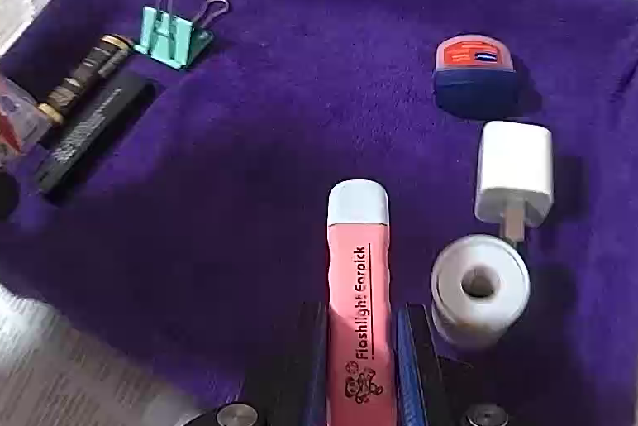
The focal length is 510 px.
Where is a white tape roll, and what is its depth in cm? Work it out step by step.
Position in the image: (482, 278)
Edge pixels: (431, 292), (530, 292)
Apparent span = 530 - 431 = 99 px
True span ≈ 3.0 cm
Depth = focal length * true span / apparent span = 510 * 3.0 / 99 = 15.5 cm
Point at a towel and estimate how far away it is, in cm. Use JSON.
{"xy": [188, 248], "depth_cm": 19.8}
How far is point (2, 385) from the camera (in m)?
0.178
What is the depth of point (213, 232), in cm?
20.1
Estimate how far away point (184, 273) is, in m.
0.193
